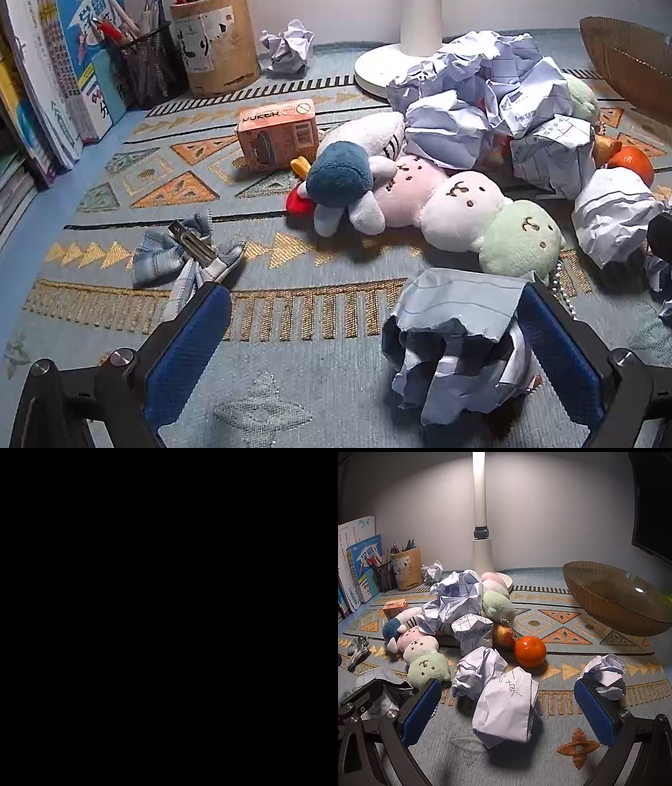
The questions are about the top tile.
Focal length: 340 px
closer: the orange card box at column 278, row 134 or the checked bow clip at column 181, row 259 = checked bow clip
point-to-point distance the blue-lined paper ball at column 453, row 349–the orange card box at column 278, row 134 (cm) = 18
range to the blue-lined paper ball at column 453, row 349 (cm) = 10
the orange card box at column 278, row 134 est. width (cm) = 6
